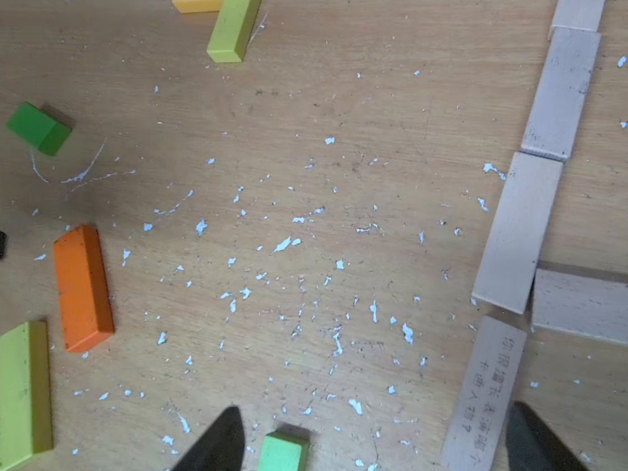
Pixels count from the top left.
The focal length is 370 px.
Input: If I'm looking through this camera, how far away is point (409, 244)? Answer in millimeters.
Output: 239 millimeters
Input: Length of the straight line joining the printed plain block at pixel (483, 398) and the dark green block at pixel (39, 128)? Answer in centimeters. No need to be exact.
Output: 43 centimeters
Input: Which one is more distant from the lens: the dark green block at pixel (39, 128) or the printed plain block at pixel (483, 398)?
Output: the dark green block
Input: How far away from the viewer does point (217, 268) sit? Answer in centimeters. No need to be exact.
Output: 29 centimeters
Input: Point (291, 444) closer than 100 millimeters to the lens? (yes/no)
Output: no
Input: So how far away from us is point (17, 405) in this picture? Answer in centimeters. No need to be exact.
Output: 30 centimeters
